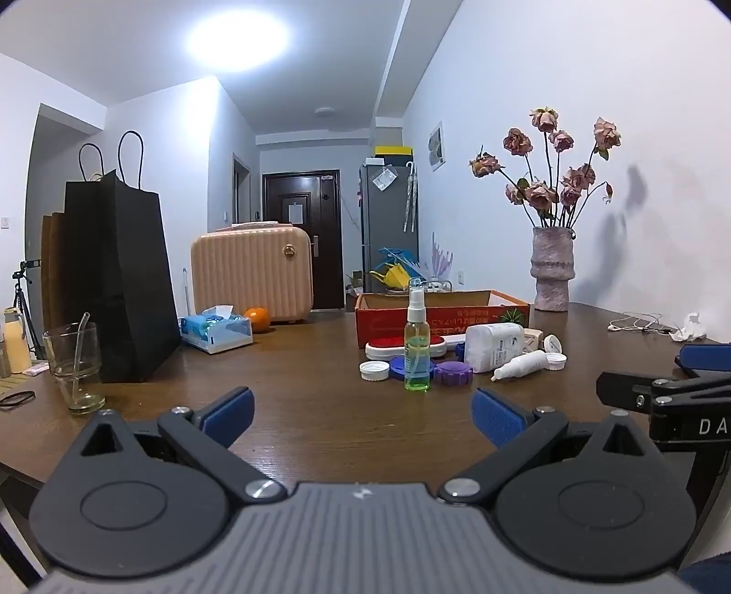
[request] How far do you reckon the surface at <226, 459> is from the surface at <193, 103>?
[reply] ~358 cm.
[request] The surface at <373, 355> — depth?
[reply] ~52 cm.
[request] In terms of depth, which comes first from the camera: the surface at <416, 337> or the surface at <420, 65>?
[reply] The surface at <416, 337>.
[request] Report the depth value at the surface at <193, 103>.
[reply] ~257 cm.
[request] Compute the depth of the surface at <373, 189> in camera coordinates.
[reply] ~334 cm.
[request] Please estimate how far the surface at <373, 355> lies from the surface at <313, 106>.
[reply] ~409 cm.
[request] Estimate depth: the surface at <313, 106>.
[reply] ~368 cm.
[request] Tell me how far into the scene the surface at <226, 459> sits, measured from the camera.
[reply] ~6 cm.
